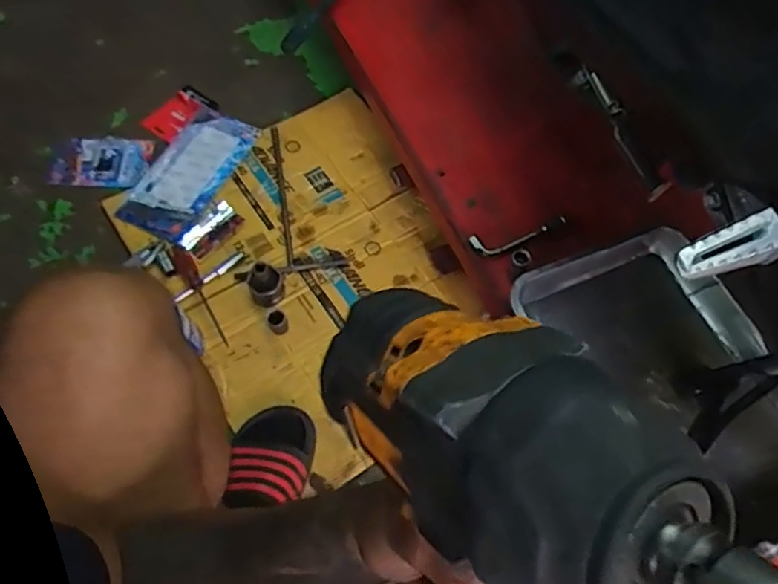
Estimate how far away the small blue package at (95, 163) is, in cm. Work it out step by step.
Opposite edges: (53, 159), (149, 165)
Physical span across the line of sight ~ 17.1 cm
Apparent span = sqrt((149 - 53)**2 + (165 - 159)**2) = 96 px
Focal length ~ 590 px
Distance from the camera = focal length * physical span / apparent span = 590 * 17.1 / 96 = 105.1 cm
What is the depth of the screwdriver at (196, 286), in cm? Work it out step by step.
Opposite edges: (182, 247), (223, 342)
Physical span across the line of sight ~ 16.1 cm
Apparent span = sqrt((223 - 182)**2 + (342 - 247)**2) = 103 px
Distance from the camera = focal length * physical span / apparent span = 590 * 16.1 / 103 = 92.2 cm
